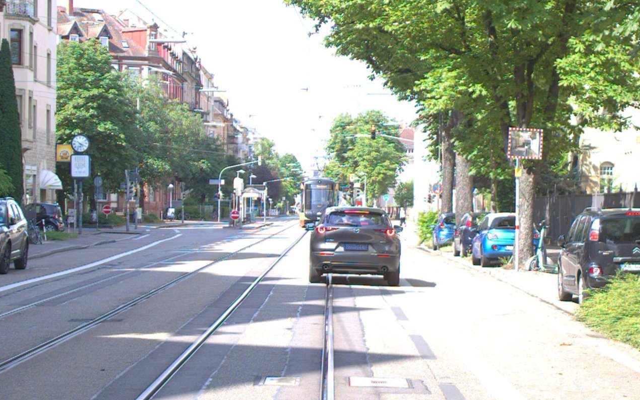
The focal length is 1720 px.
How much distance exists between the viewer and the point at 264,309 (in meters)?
25.0

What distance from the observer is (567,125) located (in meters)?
42.3

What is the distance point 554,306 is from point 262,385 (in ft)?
48.2

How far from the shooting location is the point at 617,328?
23.6 meters

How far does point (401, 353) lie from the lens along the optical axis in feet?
60.5

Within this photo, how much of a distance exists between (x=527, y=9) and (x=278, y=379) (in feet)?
90.7

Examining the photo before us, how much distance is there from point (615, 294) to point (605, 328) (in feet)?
3.35

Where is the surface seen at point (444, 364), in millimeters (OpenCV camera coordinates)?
(1243, 1637, 17232)

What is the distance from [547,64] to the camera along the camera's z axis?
139 feet

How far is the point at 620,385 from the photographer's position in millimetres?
15907

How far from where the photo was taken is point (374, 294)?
96.9 feet

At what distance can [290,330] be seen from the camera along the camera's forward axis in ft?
68.9

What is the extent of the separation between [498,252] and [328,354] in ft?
96.2

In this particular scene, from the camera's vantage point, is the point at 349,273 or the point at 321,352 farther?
the point at 349,273

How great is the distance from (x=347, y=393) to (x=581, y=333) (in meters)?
9.19

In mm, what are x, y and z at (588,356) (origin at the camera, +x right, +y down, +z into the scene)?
(2984, 1731, 19188)

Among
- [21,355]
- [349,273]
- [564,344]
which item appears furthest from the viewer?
[349,273]

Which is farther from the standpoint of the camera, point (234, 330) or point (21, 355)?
point (234, 330)

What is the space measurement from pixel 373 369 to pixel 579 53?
2665 centimetres

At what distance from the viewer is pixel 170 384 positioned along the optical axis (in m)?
14.8

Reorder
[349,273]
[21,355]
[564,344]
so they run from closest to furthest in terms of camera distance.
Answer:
[21,355], [564,344], [349,273]

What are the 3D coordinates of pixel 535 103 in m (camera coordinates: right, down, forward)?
(5.37, -2.39, 43.07)
